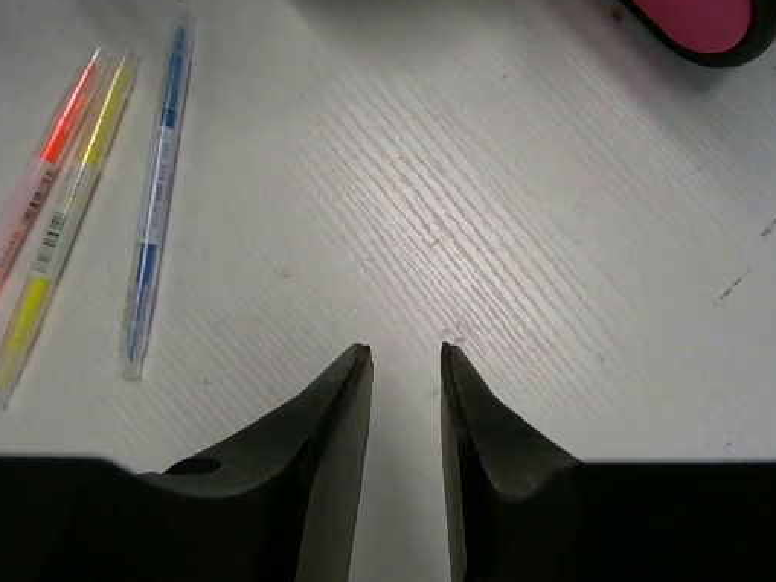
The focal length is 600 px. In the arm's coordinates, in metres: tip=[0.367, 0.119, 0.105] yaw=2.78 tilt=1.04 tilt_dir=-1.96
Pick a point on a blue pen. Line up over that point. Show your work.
Blue pen: at (153, 215)
Going straight down, the gripper lands at: (406, 368)
Gap right in the image ≈ -0.103 m
Gap up in the image ≈ 0.060 m
Image right, in the arm's axes = (cos(yaw), sin(yaw)) = (cos(2.78), sin(2.78)) = (-0.935, 0.354)
Image up, in the arm's axes = (-sin(yaw), cos(yaw)) = (-0.354, -0.935)
Move = gap right × image right + gap up × image up = -0.103 × (-0.935, 0.354) + 0.060 × (-0.354, -0.935) = (0.075, -0.093) m
Goal = tip + move = (0.367, 0.119) + (0.075, -0.093) = (0.442, 0.026) m
Length of the move = √(0.075² + (-0.093)²) = 0.119 m
Lined up before the move (within 0.02 m)? 0.119 ≥ 0.02, so no
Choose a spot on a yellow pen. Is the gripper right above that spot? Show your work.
Yellow pen: at (113, 93)
Going straight down, the gripper lands at: (406, 368)
Gap right in the image ≈ -0.123 m
Gap up in the image ≈ 0.113 m
Image right, in the arm's axes = (cos(yaw), sin(yaw)) = (cos(2.78), sin(2.78)) = (-0.935, 0.354)
Image up, in the arm's axes = (-sin(yaw), cos(yaw)) = (-0.354, -0.935)
Move = gap right × image right + gap up × image up = -0.123 × (-0.935, 0.354) + 0.113 × (-0.354, -0.935) = (0.075, -0.149) m
Goal = tip + move = (0.367, 0.119) + (0.075, -0.149) = (0.442, -0.030) m
Length of the move = √(0.075² + (-0.149)²) = 0.167 m
Lined up (within 0.02 m)? 0.167 ≥ 0.02, so no
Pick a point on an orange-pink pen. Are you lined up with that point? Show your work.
Orange-pink pen: at (35, 185)
Going straight down, the gripper lands at: (406, 368)
Gap right in the image ≈ -0.153 m
Gap up in the image ≈ 0.073 m
Image right, in the arm's axes = (cos(yaw), sin(yaw)) = (cos(2.78), sin(2.78)) = (-0.935, 0.354)
Image up, in the arm's axes = (-sin(yaw), cos(yaw)) = (-0.354, -0.935)
Move = gap right × image right + gap up × image up = -0.153 × (-0.935, 0.354) + 0.073 × (-0.354, -0.935) = (0.117, -0.122) m
Goal = tip + move = (0.367, 0.119) + (0.117, -0.122) = (0.484, -0.003) m
Length of the move = √(0.117² + (-0.122)²) = 0.169 m
Lined up (within 0.02 m)? 0.169 ≥ 0.02, so no
